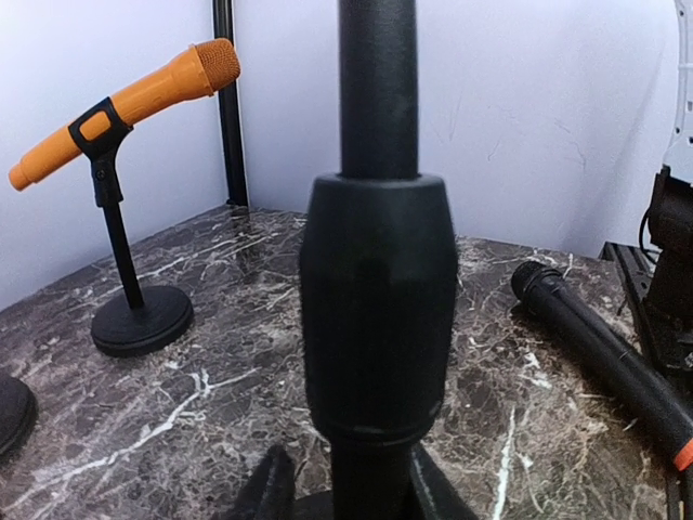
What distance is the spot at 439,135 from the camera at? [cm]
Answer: 55.5cm
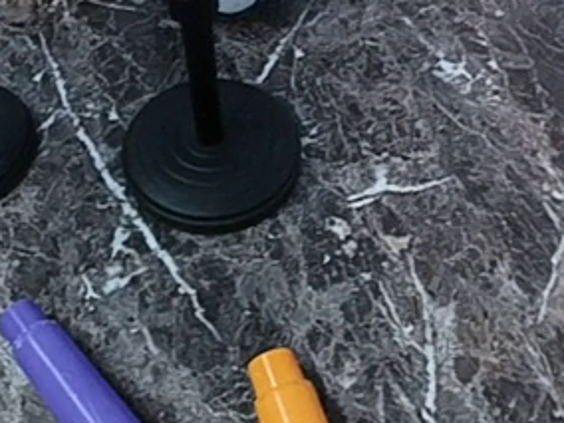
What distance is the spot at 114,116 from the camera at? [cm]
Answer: 44.5cm
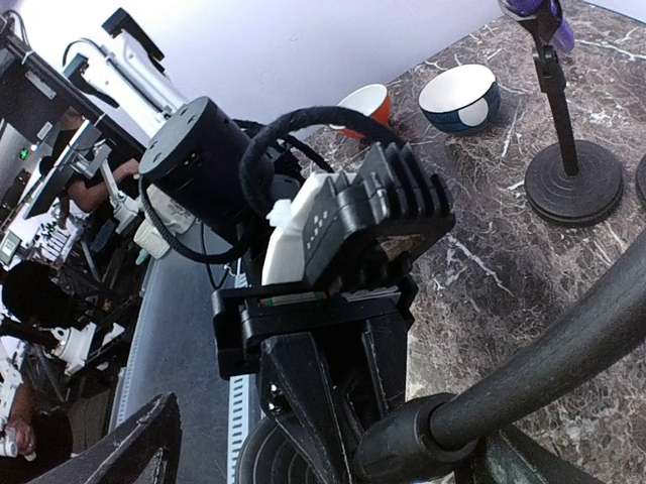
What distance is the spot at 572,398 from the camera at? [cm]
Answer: 19.8cm
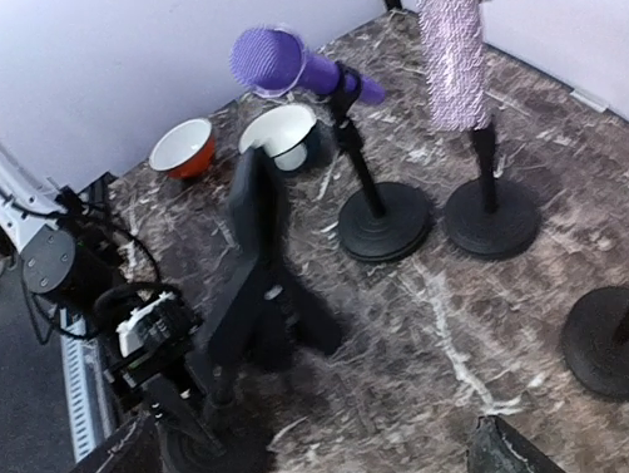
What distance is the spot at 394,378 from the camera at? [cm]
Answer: 39.0cm
